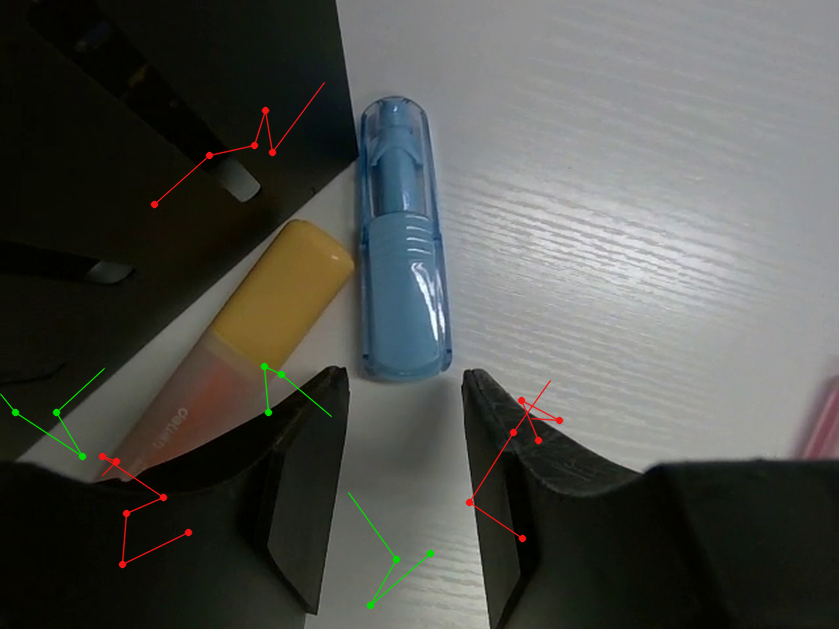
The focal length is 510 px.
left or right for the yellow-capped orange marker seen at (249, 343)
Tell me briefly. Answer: Left, that's it.
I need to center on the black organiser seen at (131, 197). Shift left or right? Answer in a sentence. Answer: I'd say left.
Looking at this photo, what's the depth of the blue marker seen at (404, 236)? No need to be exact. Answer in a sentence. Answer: It's 0.15 m away.
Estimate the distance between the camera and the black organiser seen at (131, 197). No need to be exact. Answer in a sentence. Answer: I'd estimate 0.09 m.
